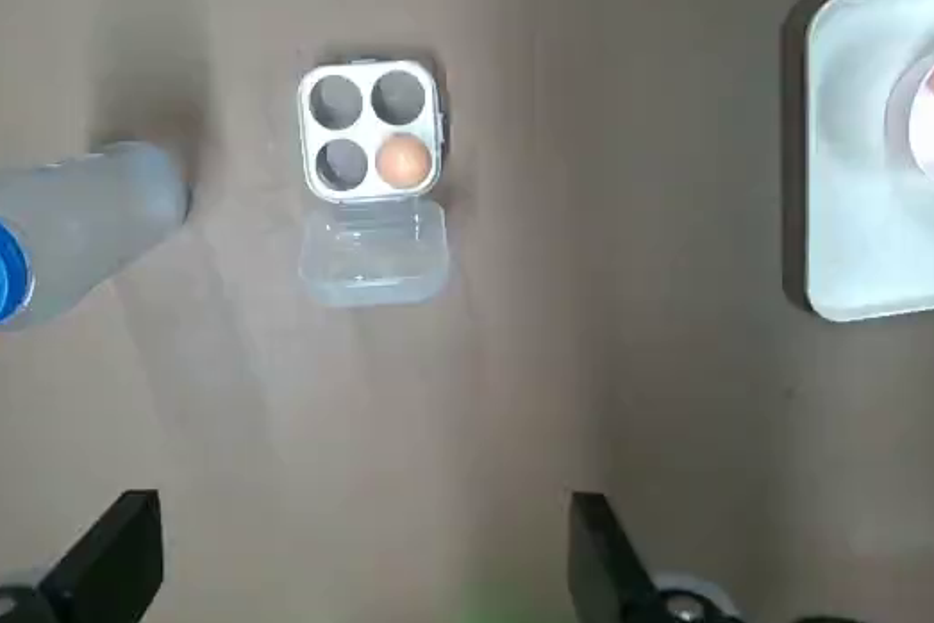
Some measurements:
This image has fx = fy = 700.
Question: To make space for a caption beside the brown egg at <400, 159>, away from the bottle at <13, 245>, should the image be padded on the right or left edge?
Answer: right

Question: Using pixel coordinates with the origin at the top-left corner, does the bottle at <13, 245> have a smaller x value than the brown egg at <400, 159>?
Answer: yes

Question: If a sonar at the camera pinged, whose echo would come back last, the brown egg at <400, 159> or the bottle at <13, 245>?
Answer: the brown egg

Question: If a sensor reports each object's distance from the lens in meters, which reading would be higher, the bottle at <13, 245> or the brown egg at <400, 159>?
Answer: the brown egg

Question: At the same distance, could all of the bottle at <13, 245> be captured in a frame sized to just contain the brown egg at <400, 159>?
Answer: no

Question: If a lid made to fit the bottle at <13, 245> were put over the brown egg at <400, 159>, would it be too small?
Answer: no

